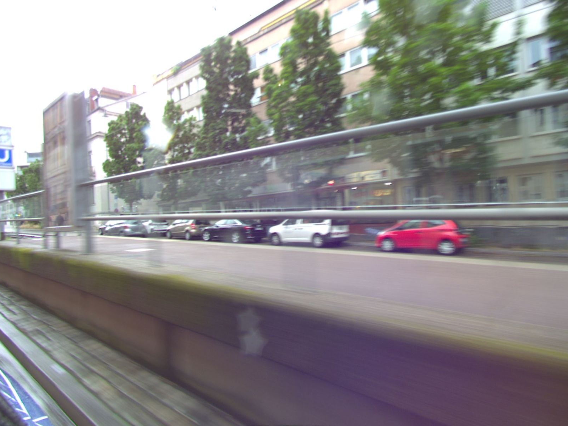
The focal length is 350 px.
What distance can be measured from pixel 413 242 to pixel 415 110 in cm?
1312

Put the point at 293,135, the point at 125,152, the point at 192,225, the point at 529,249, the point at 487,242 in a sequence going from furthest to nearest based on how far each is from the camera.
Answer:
the point at 125,152
the point at 192,225
the point at 487,242
the point at 529,249
the point at 293,135

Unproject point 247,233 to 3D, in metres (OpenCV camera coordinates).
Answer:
(-1.68, 0.90, 16.44)

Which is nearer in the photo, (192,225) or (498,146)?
(498,146)

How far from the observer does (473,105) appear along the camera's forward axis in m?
1.49

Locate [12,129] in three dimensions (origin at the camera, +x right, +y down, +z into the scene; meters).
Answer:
(-10.21, -3.07, 13.57)

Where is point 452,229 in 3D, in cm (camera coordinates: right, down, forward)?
(623, 59, 1293)

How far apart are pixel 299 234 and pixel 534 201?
53.3ft

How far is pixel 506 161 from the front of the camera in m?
17.2

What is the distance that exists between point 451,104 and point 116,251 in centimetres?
473

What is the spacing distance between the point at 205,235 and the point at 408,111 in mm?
21820

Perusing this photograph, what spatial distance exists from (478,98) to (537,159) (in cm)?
1869

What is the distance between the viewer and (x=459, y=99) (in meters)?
1.50

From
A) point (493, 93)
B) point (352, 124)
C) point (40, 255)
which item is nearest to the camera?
point (493, 93)

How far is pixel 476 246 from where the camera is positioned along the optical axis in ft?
46.7

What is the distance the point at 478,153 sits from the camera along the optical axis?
1507cm

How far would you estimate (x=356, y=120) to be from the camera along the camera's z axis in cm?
176

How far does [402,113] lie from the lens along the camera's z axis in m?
1.60

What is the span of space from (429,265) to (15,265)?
9198 millimetres

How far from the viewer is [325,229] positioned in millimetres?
16582

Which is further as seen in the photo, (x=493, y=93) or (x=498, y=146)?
(x=498, y=146)

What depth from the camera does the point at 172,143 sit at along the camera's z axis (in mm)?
29233

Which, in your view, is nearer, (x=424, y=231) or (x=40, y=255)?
(x=40, y=255)
